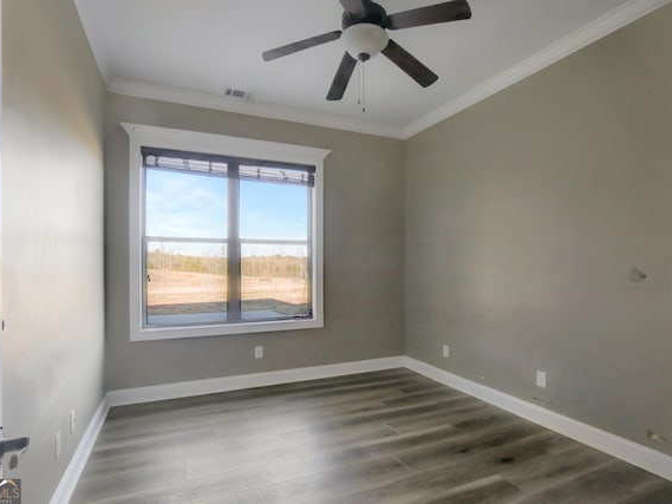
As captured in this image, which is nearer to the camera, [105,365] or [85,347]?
[85,347]

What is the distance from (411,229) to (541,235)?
5.28 feet

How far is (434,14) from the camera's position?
1838 mm

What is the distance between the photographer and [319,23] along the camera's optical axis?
2.43 metres

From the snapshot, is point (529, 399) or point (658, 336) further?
point (529, 399)

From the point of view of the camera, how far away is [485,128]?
3.35 metres

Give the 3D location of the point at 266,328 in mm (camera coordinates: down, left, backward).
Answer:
(805, 736, -3651)

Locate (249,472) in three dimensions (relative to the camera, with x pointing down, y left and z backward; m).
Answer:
(1.35, 0.53, -2.12)

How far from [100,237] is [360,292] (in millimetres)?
2667

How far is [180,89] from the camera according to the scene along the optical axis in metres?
3.25

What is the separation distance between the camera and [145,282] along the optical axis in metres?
3.25

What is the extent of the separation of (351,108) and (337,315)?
229 centimetres

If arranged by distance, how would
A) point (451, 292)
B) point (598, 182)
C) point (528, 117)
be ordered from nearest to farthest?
1. point (598, 182)
2. point (528, 117)
3. point (451, 292)

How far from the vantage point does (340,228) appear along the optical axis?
4.05 meters

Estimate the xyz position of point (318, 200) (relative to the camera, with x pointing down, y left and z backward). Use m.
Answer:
(-0.58, 0.20, -3.91)

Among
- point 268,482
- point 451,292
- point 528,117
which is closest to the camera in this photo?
point 268,482

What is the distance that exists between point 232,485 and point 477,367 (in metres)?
2.42

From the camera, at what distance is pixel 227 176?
3.59 meters

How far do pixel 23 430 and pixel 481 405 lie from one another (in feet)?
10.6

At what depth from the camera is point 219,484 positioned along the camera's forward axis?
2.01 meters

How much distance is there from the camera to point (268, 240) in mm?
3800

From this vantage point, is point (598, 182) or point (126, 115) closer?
point (598, 182)

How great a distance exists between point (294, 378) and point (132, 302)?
1.78m
